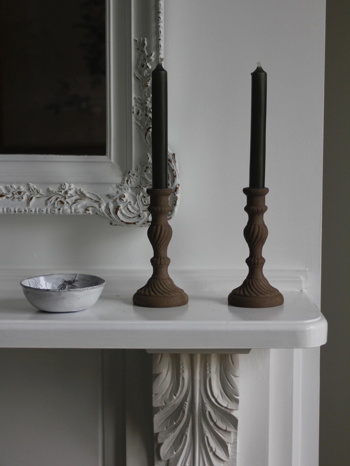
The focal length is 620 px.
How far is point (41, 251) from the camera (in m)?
1.094
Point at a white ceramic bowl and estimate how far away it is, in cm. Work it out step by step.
Position in the image: (62, 291)
Edges: (23, 292), (101, 290)
Span in the image = √((101 − 23)² + (292 − 290)²) = 78 px
True span ≈ 11.5 cm
Distance = focal length × true span ÷ span in the image = 620 × 11.5 ÷ 78 = 91.4 cm
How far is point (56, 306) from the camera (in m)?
0.897
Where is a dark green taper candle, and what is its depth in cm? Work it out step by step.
Position in the image: (257, 128)
Edges: (256, 187), (259, 63)
Span in the image = √((259 − 256)² + (187 − 63)²) = 124 px
True span ≈ 18.6 cm
Distance = focal length × true span ÷ span in the image = 620 × 18.6 ÷ 124 = 93.0 cm
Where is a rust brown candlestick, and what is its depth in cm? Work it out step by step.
Position in the image: (159, 259)
Edges: (158, 189), (160, 307)
Span in the image = √((160 − 158)² + (307 − 189)²) = 118 px
True span ≈ 18.0 cm
Distance = focal length × true span ÷ span in the image = 620 × 18.0 ÷ 118 = 94.6 cm
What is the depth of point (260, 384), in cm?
105.6
